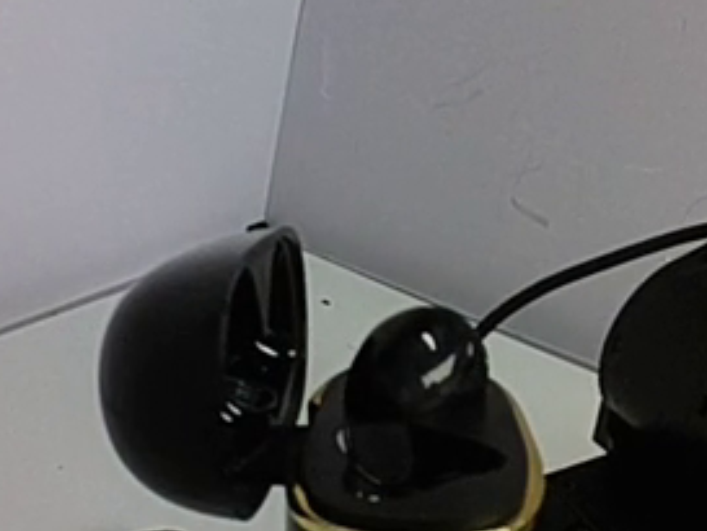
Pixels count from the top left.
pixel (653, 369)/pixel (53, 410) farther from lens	Pixel (53, 410).
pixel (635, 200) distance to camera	79.7 centimetres.
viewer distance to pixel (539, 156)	83.4 centimetres.
